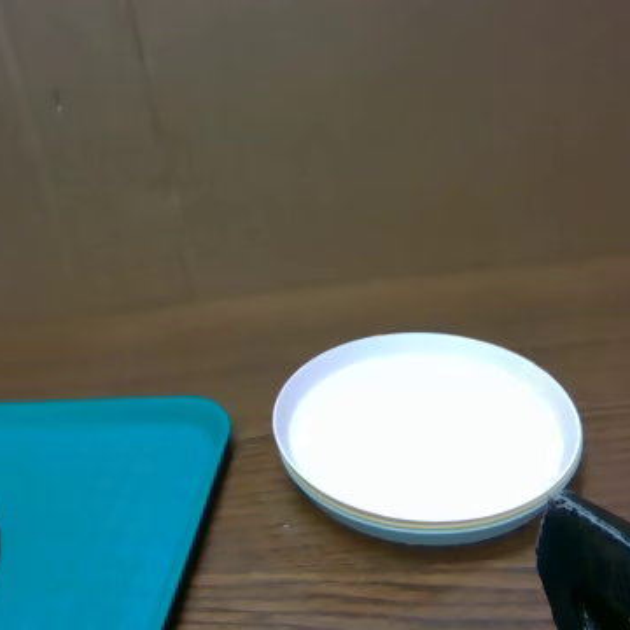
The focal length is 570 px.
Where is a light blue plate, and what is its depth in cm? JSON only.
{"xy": [97, 469], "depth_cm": 40.6}
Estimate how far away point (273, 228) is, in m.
0.613
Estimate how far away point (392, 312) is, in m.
0.553
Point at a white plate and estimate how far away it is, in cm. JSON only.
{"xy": [427, 426], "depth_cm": 38.0}
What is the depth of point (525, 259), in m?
0.596
